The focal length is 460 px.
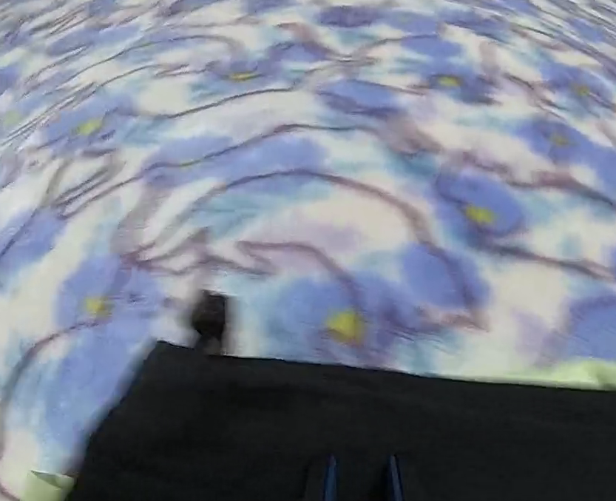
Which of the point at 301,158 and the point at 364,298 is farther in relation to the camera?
the point at 301,158

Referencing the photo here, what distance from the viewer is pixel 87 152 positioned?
20.9cm

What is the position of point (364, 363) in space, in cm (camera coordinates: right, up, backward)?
(1.8, -3.6, -14.1)

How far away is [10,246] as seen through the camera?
0.577 feet

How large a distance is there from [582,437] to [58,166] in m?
0.25

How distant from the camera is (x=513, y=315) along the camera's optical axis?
15.2 cm

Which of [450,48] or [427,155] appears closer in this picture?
[427,155]

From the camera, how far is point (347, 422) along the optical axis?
0.12 meters

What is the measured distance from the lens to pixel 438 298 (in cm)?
15.6

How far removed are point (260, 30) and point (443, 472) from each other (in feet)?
0.91

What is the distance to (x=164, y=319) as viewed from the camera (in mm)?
152

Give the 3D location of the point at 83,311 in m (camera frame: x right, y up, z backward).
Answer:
(-0.083, -0.018, -0.155)

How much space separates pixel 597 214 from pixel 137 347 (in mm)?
202

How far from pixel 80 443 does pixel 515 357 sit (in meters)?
0.15

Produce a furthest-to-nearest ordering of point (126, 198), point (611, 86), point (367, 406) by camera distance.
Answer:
point (611, 86), point (126, 198), point (367, 406)

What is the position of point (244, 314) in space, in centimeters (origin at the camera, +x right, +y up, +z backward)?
(-2.2, -2.1, -15.3)

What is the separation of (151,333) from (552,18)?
1.318 ft

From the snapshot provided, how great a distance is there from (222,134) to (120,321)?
0.10m

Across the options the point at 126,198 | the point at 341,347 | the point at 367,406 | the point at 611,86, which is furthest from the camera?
the point at 611,86

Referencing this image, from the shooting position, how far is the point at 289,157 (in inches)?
7.81

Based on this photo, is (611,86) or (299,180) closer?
(299,180)

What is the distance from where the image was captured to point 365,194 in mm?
184

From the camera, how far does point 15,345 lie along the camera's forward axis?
14.7 centimetres
